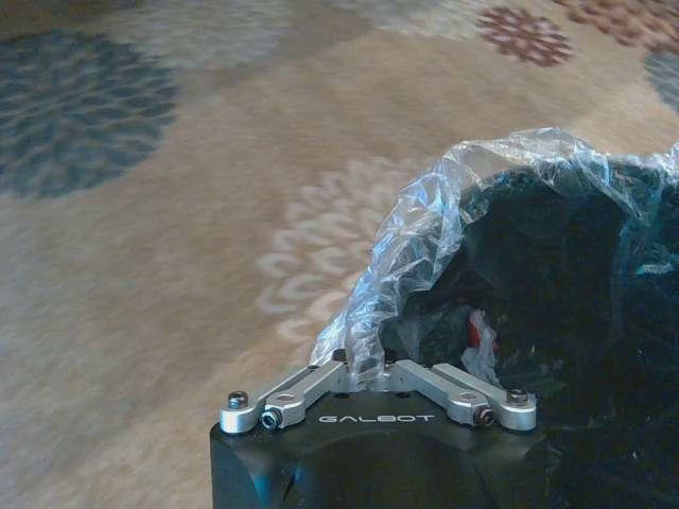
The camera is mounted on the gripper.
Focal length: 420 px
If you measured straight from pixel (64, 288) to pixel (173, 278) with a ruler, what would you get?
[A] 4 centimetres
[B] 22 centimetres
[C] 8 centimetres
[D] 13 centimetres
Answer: D
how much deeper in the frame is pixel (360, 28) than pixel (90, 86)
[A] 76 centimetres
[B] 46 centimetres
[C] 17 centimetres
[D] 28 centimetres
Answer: C
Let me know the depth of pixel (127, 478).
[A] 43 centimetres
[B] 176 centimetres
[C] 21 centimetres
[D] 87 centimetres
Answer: A
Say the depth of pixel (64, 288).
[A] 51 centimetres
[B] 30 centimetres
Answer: A
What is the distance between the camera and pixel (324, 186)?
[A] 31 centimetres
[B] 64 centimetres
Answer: B
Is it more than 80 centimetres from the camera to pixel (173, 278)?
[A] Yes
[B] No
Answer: B
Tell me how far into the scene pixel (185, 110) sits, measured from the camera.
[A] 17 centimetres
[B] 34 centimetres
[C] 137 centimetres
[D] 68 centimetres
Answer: D
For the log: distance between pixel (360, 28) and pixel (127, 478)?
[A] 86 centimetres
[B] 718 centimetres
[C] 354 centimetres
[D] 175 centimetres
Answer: A
